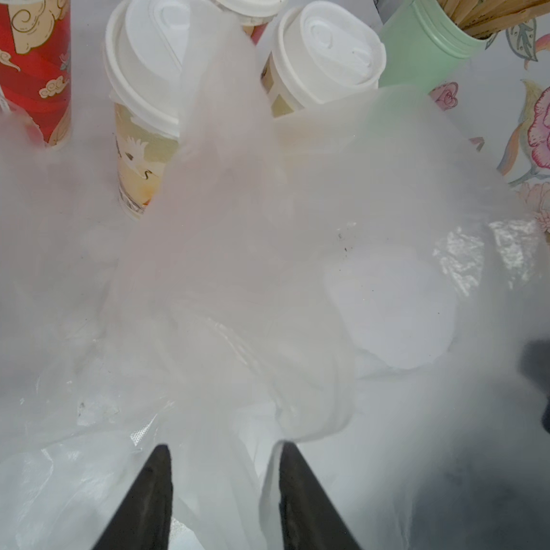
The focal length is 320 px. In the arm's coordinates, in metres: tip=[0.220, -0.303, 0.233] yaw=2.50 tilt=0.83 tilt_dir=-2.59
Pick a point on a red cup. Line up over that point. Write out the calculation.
Red cup: at (13, 34)
Spot straight below the gripper: (138, 409)
Gap right in the image ≈ -0.105 m
Gap up in the image ≈ 0.214 m
Image right, in the arm's axes = (cos(yaw), sin(yaw)) = (cos(2.50), sin(2.50)) = (-0.801, 0.598)
Image up, in the arm's axes = (-sin(yaw), cos(yaw)) = (-0.598, -0.801)
Move = gap right × image right + gap up × image up = -0.105 × (-0.801, 0.598) + 0.214 × (-0.598, -0.801) = (-0.044, -0.234) m
Goal = tip + move = (0.220, -0.303) + (-0.044, -0.234) = (0.176, -0.537) m
Length of the move = √((-0.044)² + (-0.234)²) = 0.238 m
Lined up before moving (within 0.02 m)? 0.238 ≥ 0.02, so no
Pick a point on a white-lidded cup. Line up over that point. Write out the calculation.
White-lidded cup: at (326, 63)
Spot straight below the gripper: (138, 409)
Gap right in the image ≈ 0.089 m
Gap up in the image ≈ 0.217 m
Image right, in the arm's axes = (cos(yaw), sin(yaw)) = (cos(2.50), sin(2.50)) = (-0.801, 0.598)
Image up, in the arm's axes = (-sin(yaw), cos(yaw)) = (-0.598, -0.801)
Move = gap right × image right + gap up × image up = 0.089 × (-0.801, 0.598) + 0.217 × (-0.598, -0.801) = (-0.201, -0.121) m
Goal = tip + move = (0.220, -0.303) + (-0.201, -0.121) = (0.019, -0.424) m
Length of the move = √((-0.201)² + (-0.121)²) = 0.235 m
Lined up before moving (within 0.02 m)? 0.235 ≥ 0.02, so no
